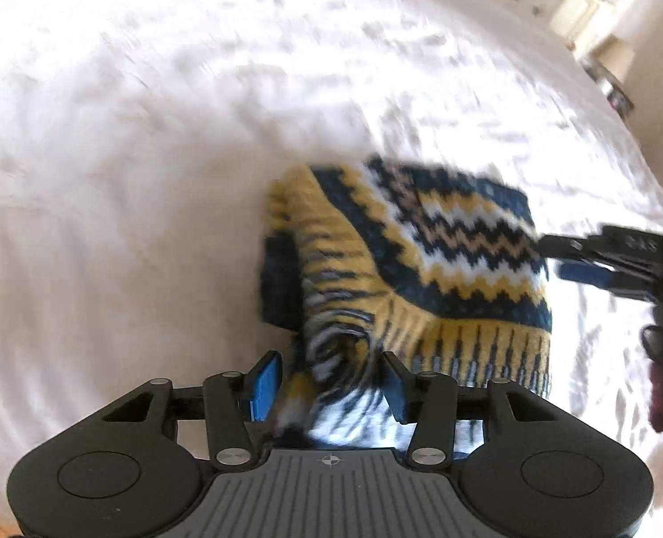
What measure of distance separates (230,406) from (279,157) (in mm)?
203

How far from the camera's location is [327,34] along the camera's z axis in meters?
0.366

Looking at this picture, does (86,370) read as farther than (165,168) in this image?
No

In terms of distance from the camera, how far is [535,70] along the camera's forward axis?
62.8cm

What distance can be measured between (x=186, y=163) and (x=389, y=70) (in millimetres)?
293

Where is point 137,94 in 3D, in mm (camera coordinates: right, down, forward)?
(-177, -163, 231)

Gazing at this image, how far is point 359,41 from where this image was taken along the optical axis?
0.382 m

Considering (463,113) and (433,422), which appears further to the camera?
(463,113)

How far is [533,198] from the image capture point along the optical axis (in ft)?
1.080

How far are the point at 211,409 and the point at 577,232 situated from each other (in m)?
0.453

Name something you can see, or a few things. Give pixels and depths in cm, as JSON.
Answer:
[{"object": "white bedsheet", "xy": [113, 166], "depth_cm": 20.1}]

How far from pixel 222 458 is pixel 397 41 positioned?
0.558 metres

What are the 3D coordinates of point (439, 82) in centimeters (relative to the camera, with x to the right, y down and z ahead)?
(15.1, -26.3, 38.8)

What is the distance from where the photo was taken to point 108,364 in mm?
149

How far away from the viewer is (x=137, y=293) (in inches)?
6.82

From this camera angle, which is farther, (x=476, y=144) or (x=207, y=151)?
(x=476, y=144)

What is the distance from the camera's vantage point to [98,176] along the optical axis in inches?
7.65

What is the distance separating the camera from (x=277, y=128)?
255mm
